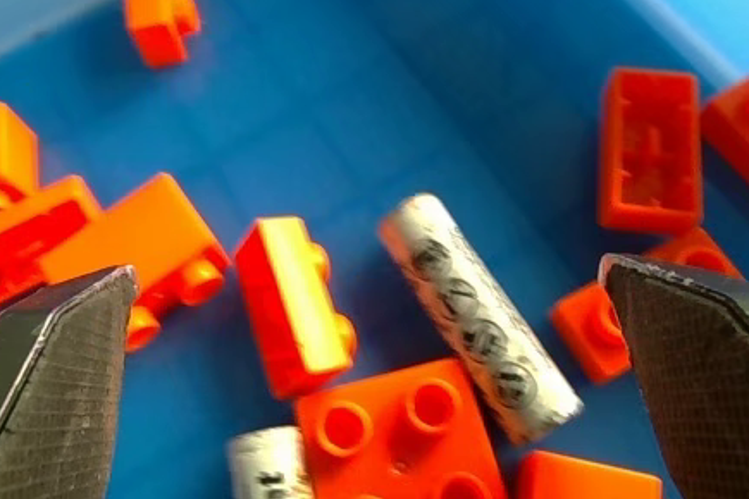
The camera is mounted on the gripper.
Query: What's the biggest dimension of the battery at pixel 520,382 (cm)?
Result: Estimated 4.7cm.
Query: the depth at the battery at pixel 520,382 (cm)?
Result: Around 11.3cm.
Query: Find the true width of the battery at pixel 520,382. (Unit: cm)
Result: Probably around 1.3cm.
